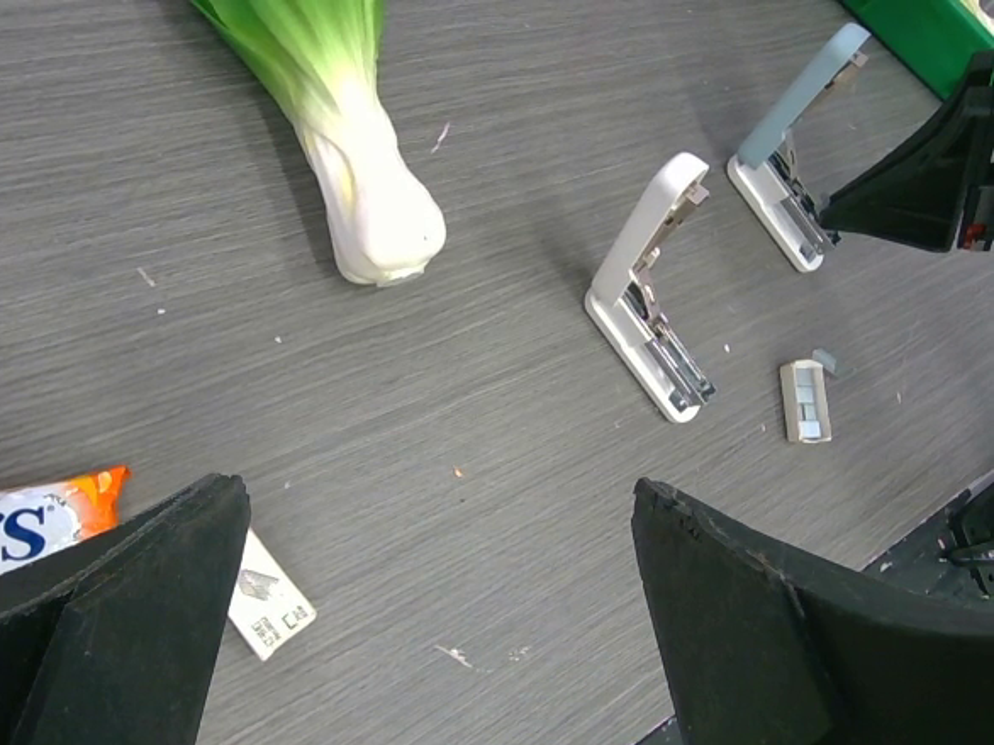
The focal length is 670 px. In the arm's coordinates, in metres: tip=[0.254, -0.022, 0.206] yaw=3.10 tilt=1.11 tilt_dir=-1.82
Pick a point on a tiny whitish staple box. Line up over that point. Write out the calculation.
Tiny whitish staple box: at (272, 611)
Where the gripper would land: (290, 520)
Offset right in the image ≈ -0.009 m
Offset up in the image ≈ -0.040 m
Image right, in the arm's axes = (cos(yaw), sin(yaw)) = (cos(3.10), sin(3.10)) = (-0.999, 0.042)
Image up, in the arm's axes = (-sin(yaw), cos(yaw)) = (-0.042, -0.999)
Move = offset right · image right + offset up · image up = -0.009 · (-0.999, 0.042) + (-0.040) · (-0.042, -0.999) = (0.011, 0.040) m
New position = tip + move = (0.254, -0.022) + (0.011, 0.040) = (0.265, 0.018) m
Length of the move = √(0.011² + 0.040²) = 0.041 m
Already lined up (within 0.02 m)? 0.041 ≥ 0.02, so no
